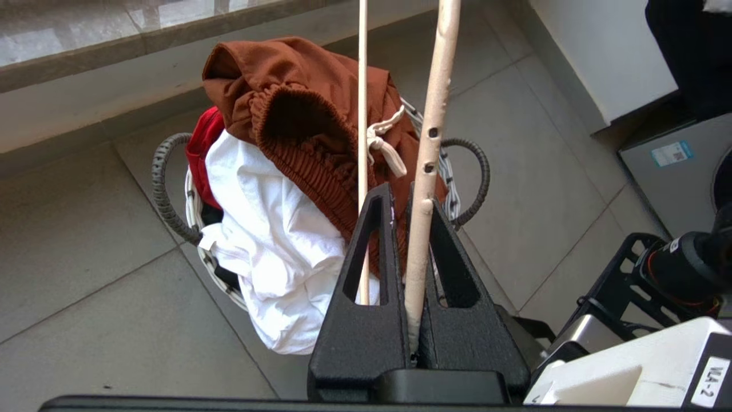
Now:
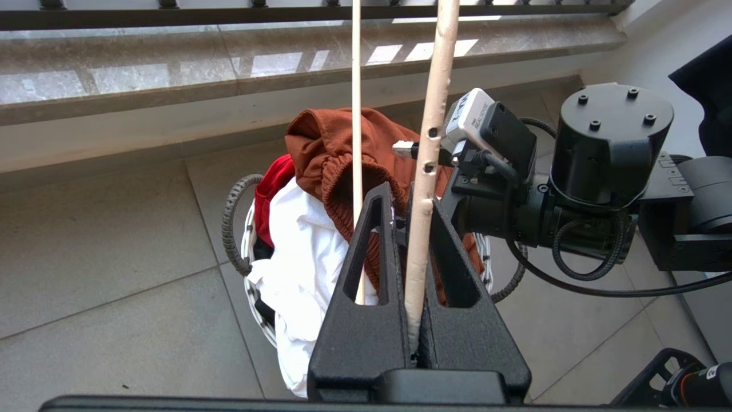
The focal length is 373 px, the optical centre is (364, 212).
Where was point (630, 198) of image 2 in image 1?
moved
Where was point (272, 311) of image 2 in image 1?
[234, 275]
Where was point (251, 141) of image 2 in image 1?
[183, 108]
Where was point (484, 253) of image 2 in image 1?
[446, 175]
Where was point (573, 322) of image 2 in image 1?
[544, 232]
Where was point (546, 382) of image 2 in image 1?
[527, 293]
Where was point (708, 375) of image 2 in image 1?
[671, 249]
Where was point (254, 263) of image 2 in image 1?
[204, 230]
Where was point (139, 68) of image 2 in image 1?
[13, 35]
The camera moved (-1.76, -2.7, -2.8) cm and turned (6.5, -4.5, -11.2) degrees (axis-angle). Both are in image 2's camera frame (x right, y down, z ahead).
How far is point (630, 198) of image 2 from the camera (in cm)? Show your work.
In image 1: it moved, so can't triangulate
Estimated depth ≈ 23.9 cm
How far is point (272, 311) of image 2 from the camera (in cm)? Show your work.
In image 1: (234, 275)
Lens distortion: small
Corrected for the turn = (234, 275) rotated by (-6.5, 4.5, 11.2) degrees = (250, 293)
Shift in x = 250 - 272 = -22 px
Pixels from centre = 250 - 364 = -114 px
Depth = (focal length · move right - pixels from centre · move ahead) / shift = (373 · (-1.76) - (-114) · (-2.8)) / (-22) = (-656.48 - 319.2) / (-22) = -975.68 / (-22) = 44.3 cm
